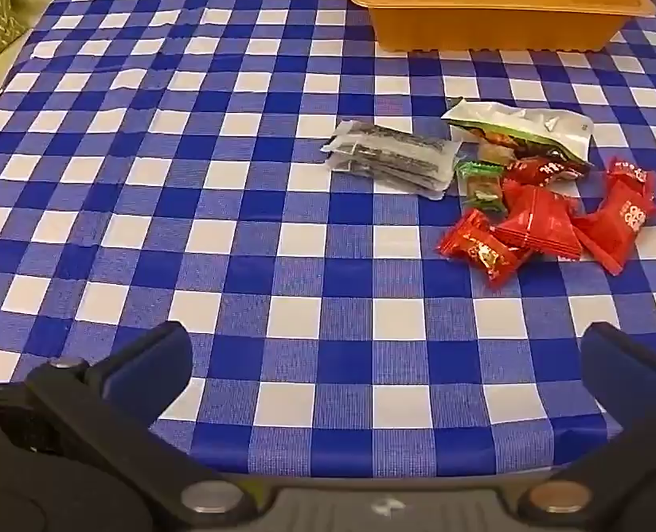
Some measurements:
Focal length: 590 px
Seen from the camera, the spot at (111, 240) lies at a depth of 35.8 cm.
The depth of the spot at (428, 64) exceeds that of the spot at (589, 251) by 13.0 cm.
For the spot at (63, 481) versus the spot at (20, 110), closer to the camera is the spot at (63, 481).
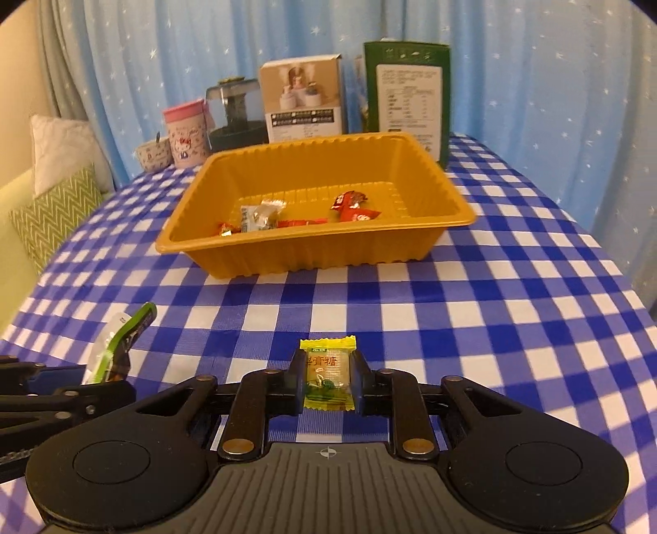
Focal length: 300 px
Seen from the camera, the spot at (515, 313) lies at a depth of 22.5 cm.
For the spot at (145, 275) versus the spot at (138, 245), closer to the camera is the spot at (145, 275).
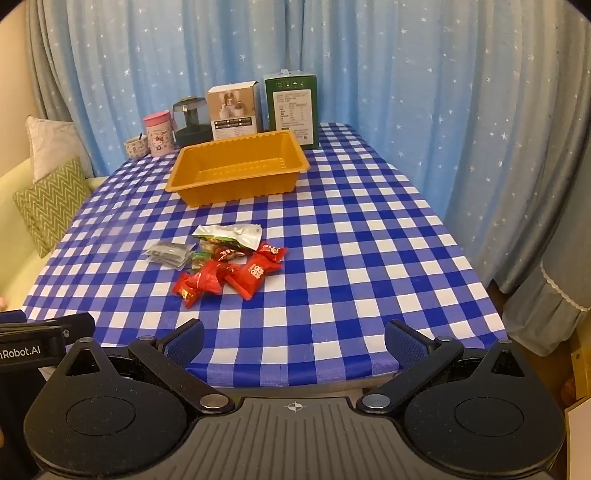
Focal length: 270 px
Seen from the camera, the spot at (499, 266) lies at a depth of 105.8 cm.
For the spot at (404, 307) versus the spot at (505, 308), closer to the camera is the spot at (404, 307).
